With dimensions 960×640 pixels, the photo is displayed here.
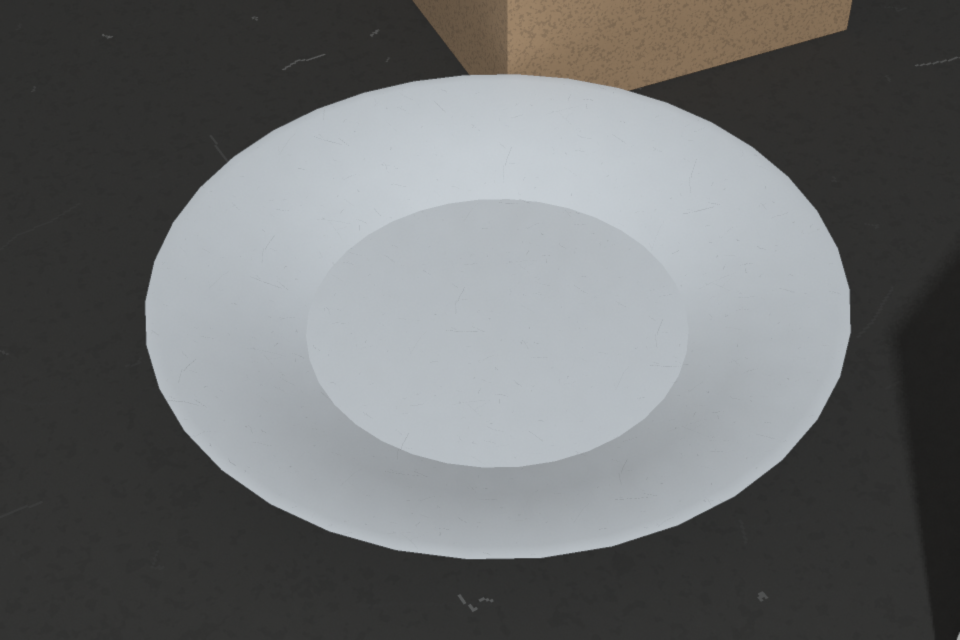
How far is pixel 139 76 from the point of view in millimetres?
442

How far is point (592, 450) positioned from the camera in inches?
12.87

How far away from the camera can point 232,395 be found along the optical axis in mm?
327

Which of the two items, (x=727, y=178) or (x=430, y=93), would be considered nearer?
(x=727, y=178)

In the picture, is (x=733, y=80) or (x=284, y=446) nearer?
(x=284, y=446)

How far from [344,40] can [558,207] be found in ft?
0.355

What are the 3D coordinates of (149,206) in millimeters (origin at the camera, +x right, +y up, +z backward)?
(-91, 31, -398)

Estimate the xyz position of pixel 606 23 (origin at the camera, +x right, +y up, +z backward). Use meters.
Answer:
(0.036, 0.084, -0.411)

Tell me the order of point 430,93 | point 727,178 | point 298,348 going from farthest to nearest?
point 430,93 > point 727,178 > point 298,348

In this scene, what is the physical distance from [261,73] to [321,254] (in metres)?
0.094

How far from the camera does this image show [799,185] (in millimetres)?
400

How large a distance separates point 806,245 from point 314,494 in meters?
0.138

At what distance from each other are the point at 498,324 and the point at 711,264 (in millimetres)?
56

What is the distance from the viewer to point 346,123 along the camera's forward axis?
39.5 cm

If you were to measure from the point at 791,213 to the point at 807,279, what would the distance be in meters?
0.023

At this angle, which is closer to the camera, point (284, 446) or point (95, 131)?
point (284, 446)

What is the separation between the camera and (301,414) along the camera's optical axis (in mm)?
330

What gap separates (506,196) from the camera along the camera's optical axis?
391mm

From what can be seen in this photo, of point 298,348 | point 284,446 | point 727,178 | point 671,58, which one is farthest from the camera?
point 671,58

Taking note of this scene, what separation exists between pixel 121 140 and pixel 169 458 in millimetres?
125

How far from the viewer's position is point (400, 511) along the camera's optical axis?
0.302 m

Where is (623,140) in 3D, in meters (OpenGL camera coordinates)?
(0.039, 0.049, -0.392)

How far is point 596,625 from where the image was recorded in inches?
11.76
